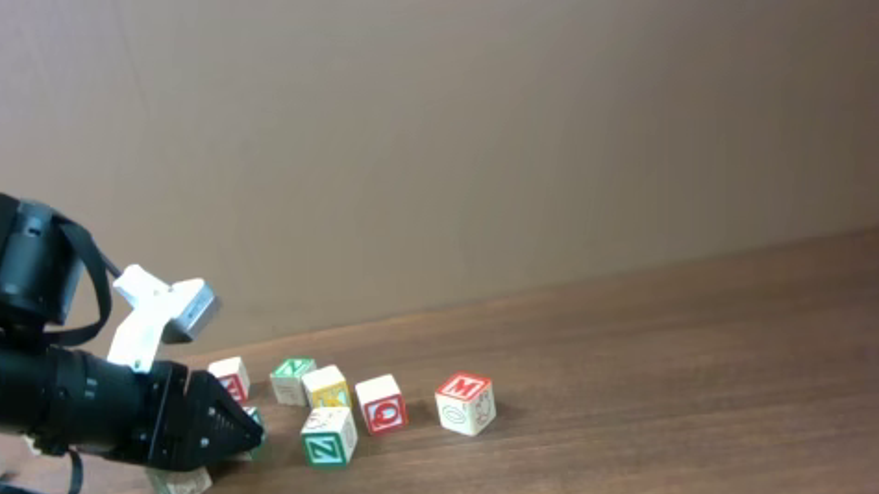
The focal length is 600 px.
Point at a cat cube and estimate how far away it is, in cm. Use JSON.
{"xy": [467, 407], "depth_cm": 41.9}
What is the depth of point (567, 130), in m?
0.559
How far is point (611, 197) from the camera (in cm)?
58.6
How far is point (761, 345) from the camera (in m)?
0.450
